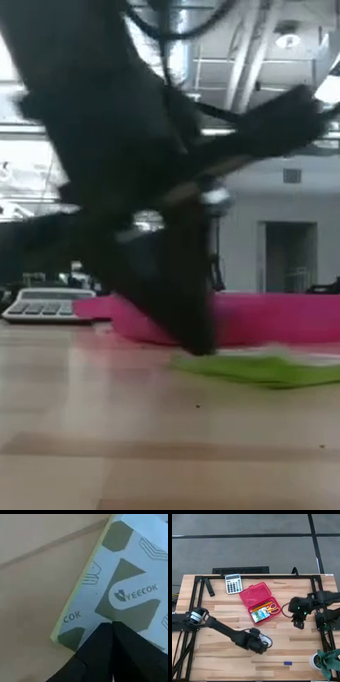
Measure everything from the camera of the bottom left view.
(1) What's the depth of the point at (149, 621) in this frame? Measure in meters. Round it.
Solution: approximately 0.11 metres
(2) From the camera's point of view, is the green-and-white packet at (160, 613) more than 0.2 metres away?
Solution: no
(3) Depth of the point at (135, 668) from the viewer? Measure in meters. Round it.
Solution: approximately 0.07 metres
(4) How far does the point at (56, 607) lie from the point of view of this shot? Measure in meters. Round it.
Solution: approximately 0.09 metres
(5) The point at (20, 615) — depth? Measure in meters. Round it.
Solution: approximately 0.09 metres
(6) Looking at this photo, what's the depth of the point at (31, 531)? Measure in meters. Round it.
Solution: approximately 0.09 metres
